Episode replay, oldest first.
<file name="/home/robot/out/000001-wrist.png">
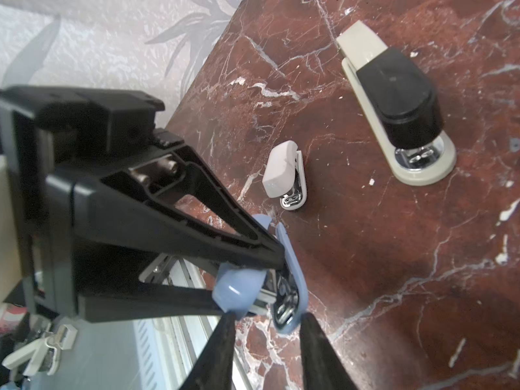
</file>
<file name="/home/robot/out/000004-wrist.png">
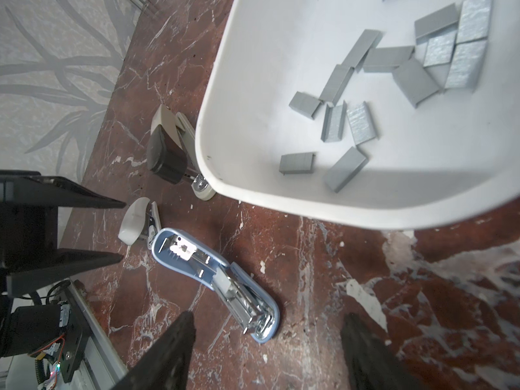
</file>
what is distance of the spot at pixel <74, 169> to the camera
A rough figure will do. Approx. 62 cm.
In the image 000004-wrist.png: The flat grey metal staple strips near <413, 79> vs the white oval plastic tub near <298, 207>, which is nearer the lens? The white oval plastic tub.
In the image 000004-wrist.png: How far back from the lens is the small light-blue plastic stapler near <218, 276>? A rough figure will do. Approx. 17 cm.
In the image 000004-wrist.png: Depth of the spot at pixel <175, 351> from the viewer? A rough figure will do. Approx. 8 cm.
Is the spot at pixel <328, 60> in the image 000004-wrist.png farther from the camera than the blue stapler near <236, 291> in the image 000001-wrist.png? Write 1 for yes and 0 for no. 1
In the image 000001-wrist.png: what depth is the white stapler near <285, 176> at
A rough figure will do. Approx. 19 cm.
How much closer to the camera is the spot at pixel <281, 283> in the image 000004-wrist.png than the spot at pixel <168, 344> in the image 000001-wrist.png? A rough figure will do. 9 cm.
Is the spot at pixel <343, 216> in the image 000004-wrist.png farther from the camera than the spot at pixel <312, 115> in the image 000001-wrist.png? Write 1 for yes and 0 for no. 0
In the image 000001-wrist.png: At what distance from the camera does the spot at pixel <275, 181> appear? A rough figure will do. Approx. 19 cm.
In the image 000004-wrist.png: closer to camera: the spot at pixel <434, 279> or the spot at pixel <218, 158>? The spot at pixel <434, 279>.
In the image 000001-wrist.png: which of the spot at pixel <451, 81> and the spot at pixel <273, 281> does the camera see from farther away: The spot at pixel <451, 81>.
